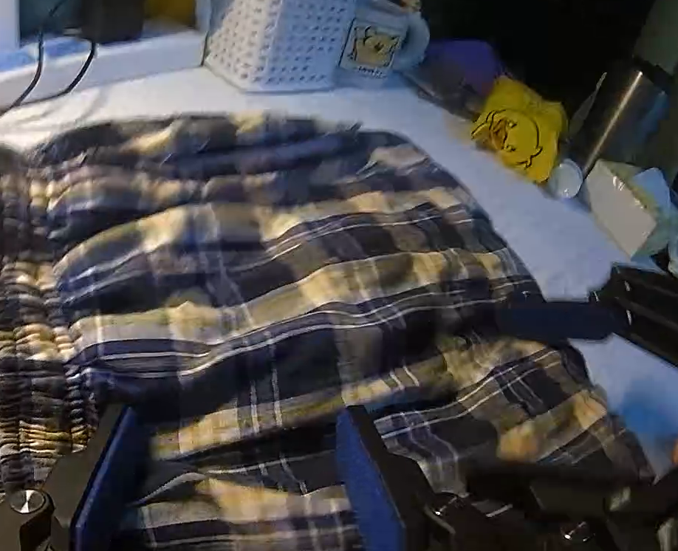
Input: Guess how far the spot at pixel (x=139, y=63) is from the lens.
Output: About 0.291 m
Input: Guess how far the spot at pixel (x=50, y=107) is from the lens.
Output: About 0.238 m
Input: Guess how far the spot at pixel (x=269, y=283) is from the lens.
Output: About 0.146 m
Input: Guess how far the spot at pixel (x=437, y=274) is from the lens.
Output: About 0.175 m
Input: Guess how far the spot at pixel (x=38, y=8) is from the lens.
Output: About 0.234 m
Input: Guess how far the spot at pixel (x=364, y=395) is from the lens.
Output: About 0.139 m
